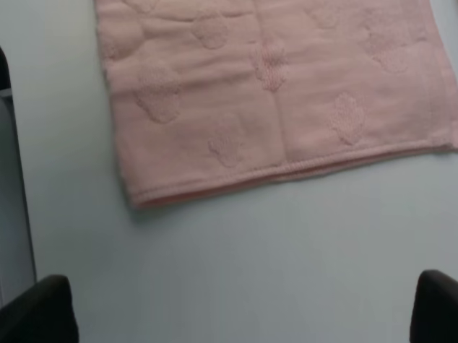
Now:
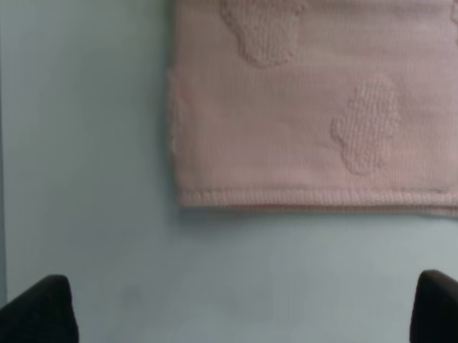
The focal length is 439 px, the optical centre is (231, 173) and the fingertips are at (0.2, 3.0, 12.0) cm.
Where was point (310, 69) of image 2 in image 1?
[191, 118]
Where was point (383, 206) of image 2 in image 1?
[248, 181]
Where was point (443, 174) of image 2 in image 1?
[275, 156]
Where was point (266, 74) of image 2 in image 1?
[167, 126]
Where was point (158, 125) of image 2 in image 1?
[113, 166]
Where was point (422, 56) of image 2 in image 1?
[247, 99]
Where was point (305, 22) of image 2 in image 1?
[181, 96]
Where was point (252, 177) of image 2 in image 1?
[169, 180]
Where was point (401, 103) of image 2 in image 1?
[242, 125]
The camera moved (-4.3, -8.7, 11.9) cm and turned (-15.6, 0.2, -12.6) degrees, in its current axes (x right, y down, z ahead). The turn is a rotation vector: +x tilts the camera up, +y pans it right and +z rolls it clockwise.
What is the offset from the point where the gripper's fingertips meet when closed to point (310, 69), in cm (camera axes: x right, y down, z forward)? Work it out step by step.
In image 1: (191, 118)
Lens distortion: small
Corrected for the turn = (191, 118) rotated by (15.6, -0.2, 12.6) degrees = (214, -19)
Shift in x = 214 - 310 = -96 px
Pixels from centre = 214 - 231 = -17 px
Depth = (focal length × move right - pixels from centre × move ahead) / shift = (439 × (-4.3) - (-17) × 11.9) / (-96) = (-1887.7 - (-202.3)) / (-96) = -1685.4 / (-96) = 17.6 cm
Right of the camera = (x - centre x) × depth / focal length = (310 - 231) × 17.6 / 439 = 3.2 cm
Down from the camera = (y - centre y) × depth / focal length = (69 - 173) × 17.6 / 439 = -4.2 cm
Offset = (right, down, depth) - fingertips = (3.2, -4.2, 17.6) - (0.2, 3.0, 12.0) = (3.0, -7.2, 5.6) cm
Between the fingers? no
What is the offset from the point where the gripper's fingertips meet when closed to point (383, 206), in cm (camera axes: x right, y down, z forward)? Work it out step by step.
In image 1: (248, 181)
Lens distortion: small
Corrected for the turn = (248, 181) rotated by (15.6, -0.2, 12.6) degrees = (258, 64)
Shift in y = 64 - 206 = -142 px
Pixels from centre = 64 - 173 = -109 px
Depth = (focal length × move down - pixels from centre × move ahead) / shift = (439 × (-8.7) - (-109) × 11.9) / (-142) = (-3819.3 - (-1297.1)) / (-142) = -2522.2 / (-142) = 17.8 cm
Right of the camera = (x - centre x) × depth / focal length = (383 - 231) × 17.8 / 439 = 6.2 cm
Down from the camera = (y - centre y) × depth / focal length = (206 - 173) × 17.8 / 439 = 1.3 cm
Offset = (right, down, depth) - fingertips = (6.2, 1.3, 17.8) - (0.2, 3.0, 12.0) = (6.0, -1.7, 5.8) cm
Between the fingers? no
